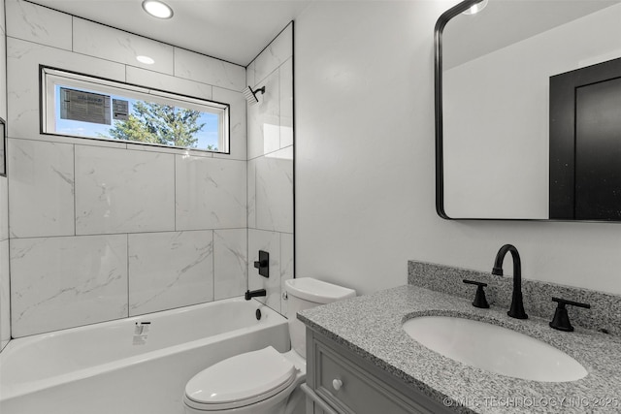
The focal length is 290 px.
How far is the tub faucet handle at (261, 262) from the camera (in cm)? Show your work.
Edges: (261, 250), (261, 276)
Physical size ≈ 21.5 cm
Apparent size = 276 - 250 = 26 px
Depth = focal length × physical size / apparent size = 290 × 21.5 / 26 = 239.8 cm
